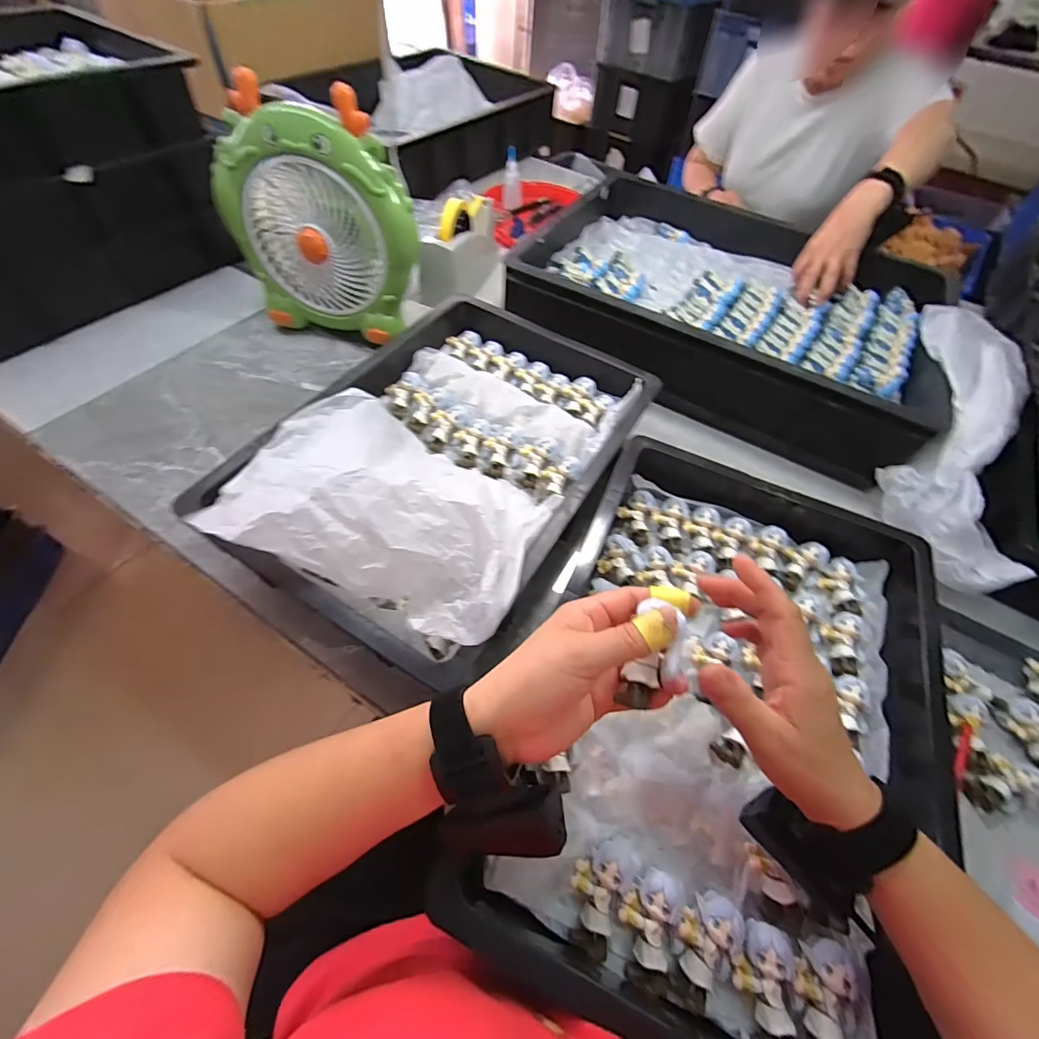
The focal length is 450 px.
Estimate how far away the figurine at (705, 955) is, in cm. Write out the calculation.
Edge pixels: (726, 897), (692, 986)
Physical size ≈ 6.3 cm
Size in the image = sqrt((726 - 692)^2 + (986 - 897)^2) = 95 px
Distance = focal length * physical size / size in the image = 450 * 6.3 / 95 = 29.8 cm
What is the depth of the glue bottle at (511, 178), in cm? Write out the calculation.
Edge pixels: (511, 146), (511, 212)
Physical size ≈ 14.2 cm
Size in the image = 212 - 146 = 66 px
Distance = focal length * physical size / size in the image = 450 * 14.2 / 66 = 96.8 cm
